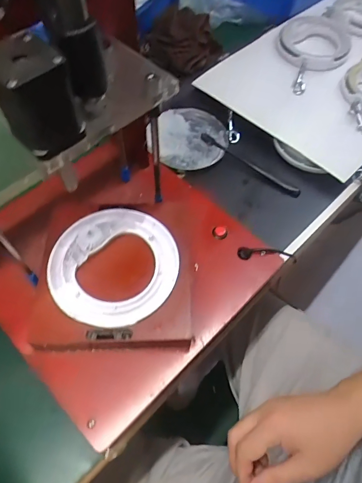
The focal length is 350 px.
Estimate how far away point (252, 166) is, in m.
0.530
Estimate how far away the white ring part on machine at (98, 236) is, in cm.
37.3
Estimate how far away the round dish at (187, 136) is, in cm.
57.1
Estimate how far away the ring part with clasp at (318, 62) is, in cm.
64.8
